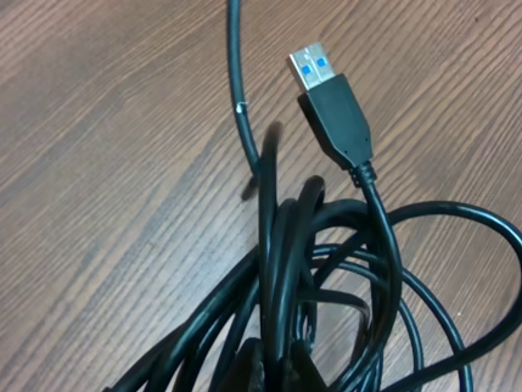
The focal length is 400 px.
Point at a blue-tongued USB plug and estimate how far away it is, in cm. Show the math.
Location: (323, 79)
Endpoints: (302, 50), (359, 166)
Span in the image = √((359 − 302)² + (166 − 50)²) = 129 px
True span ≈ 3.9 cm
Distance = focal length × true span ÷ span in the image = 400 × 3.9 ÷ 129 = 12.1 cm
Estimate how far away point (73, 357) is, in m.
0.289
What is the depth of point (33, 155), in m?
0.341
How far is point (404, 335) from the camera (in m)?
0.308
